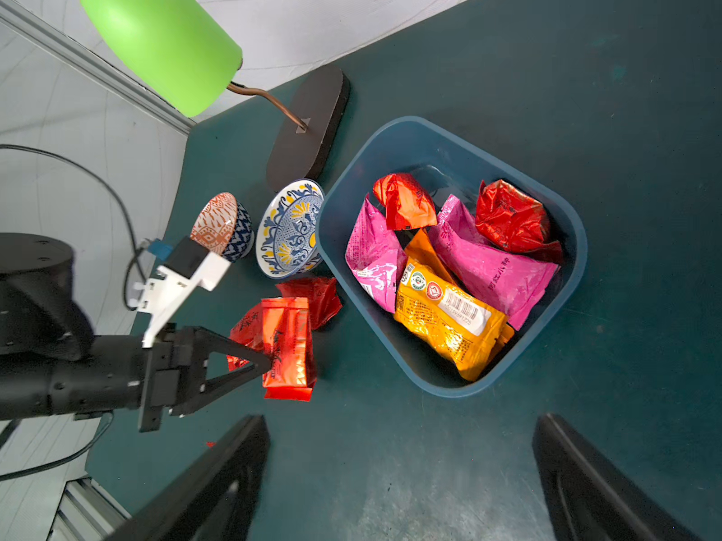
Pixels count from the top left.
Query: Looking at this photo, what's the depth of pixel (x=677, y=360)? A rough figure will do.
Result: 8 inches
Query: Looking at this photo, what's the depth of pixel (x=395, y=460)? A rough figure will do.
Result: 11 inches
Query: Looking at this photo, what's the depth of pixel (x=201, y=523)? A rough figure will do.
Result: 3 inches
Query: Looking at this photo, what's the depth of pixel (x=528, y=280)? A rough figure will do.
Result: 9 inches
Query: Looking at this photo, what's the depth of pixel (x=52, y=27)? A rough figure will do.
Result: 22 inches
Query: Looking at this photo, what's the depth of pixel (x=505, y=113)? A rough figure will do.
Result: 13 inches
Query: Can you estimate how far pixel (x=505, y=113) is from pixel (x=52, y=27)? A rough figure will do.
Result: 30 inches
